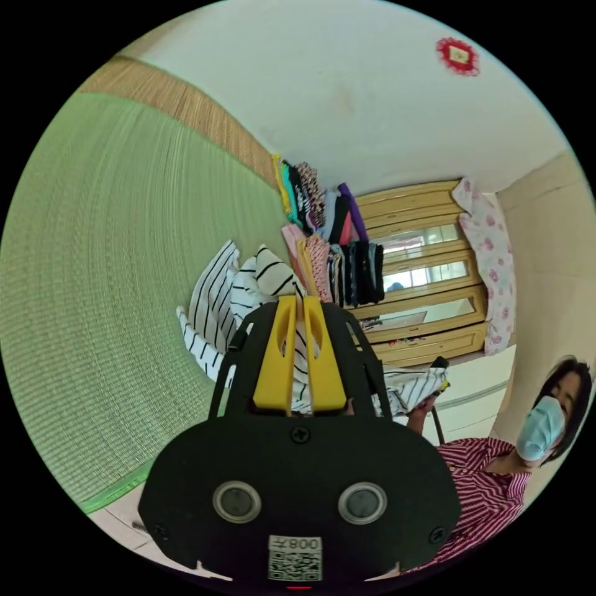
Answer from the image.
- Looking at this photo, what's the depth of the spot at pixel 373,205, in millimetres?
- Approx. 1432 mm.
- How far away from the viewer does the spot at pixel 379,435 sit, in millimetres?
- Approx. 45 mm.
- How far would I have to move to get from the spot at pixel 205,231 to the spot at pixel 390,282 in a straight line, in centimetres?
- Approx. 164.2 cm.
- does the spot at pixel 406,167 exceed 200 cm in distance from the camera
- No.
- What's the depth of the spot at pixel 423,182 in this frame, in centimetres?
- Approx. 120.8 cm.
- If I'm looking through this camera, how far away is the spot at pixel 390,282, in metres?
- Approx. 1.570 m.
